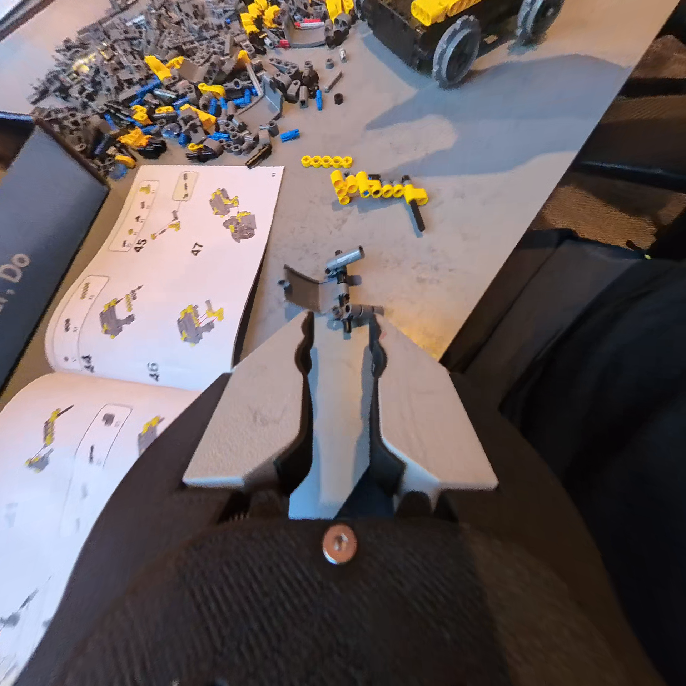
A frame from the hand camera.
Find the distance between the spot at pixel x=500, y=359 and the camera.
~10.6 inches
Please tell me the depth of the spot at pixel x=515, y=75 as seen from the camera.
~9.2 inches
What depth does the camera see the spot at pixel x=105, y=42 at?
~11.0 inches
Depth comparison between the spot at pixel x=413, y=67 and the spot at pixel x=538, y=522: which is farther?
the spot at pixel x=413, y=67
